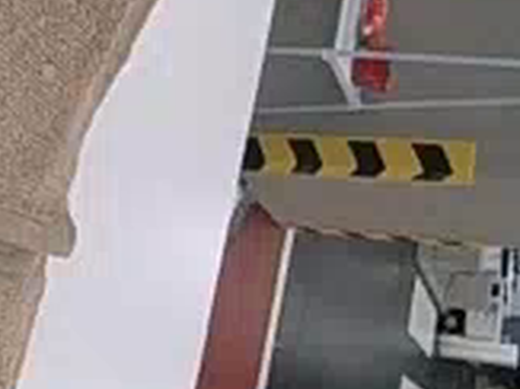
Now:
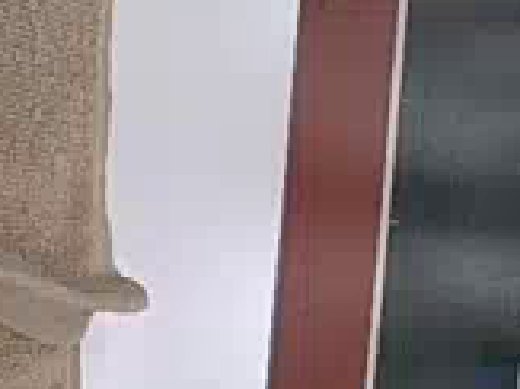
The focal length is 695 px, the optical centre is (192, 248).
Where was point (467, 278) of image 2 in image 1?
out of view
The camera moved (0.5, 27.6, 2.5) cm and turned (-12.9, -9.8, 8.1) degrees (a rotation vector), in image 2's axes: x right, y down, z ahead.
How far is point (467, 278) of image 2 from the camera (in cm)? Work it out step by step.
In image 1: out of view, so can't triangulate
Depth by eye ≈ 421.4 cm
